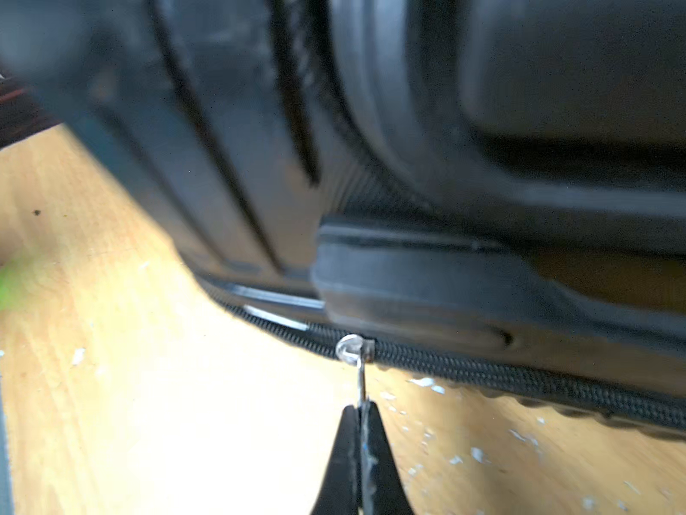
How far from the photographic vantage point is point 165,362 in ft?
0.696

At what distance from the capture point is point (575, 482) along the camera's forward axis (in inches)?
6.15

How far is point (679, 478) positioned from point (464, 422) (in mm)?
111

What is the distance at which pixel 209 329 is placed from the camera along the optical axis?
0.728 feet

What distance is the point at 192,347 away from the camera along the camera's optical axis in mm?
216

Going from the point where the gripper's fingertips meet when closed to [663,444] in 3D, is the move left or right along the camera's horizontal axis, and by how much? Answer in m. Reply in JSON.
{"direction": "right", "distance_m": 0.180}

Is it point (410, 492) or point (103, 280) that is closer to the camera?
point (410, 492)

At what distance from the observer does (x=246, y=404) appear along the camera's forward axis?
7.56 inches

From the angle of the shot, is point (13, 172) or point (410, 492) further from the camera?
point (13, 172)

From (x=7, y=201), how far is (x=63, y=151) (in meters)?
0.079

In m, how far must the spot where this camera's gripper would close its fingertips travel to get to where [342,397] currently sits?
0.099

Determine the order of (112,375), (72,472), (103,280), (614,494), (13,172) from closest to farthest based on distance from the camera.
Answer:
(614,494) < (72,472) < (112,375) < (103,280) < (13,172)

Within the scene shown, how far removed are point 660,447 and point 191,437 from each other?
0.278 meters

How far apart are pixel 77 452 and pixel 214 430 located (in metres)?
0.090

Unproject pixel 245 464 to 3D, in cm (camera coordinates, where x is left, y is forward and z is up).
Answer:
(5.9, 17.5, -11.6)

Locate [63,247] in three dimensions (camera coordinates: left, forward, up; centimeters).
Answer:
(26.7, 27.7, 0.9)

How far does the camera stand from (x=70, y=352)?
222 millimetres

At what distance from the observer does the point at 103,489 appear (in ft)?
0.578

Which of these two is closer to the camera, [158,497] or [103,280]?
[158,497]

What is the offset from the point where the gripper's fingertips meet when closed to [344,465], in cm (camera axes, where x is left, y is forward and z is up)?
(0.1, -2.4, 0.2)

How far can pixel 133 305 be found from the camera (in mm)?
238

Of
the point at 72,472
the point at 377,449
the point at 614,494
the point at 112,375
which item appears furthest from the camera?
the point at 112,375

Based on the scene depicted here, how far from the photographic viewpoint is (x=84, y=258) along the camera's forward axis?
268 millimetres

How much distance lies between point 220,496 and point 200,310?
11.8cm

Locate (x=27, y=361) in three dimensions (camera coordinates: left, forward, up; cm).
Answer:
(24.0, 22.2, -7.3)

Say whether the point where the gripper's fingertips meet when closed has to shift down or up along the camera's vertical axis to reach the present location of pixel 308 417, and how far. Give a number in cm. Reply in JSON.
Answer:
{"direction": "down", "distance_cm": 4.4}
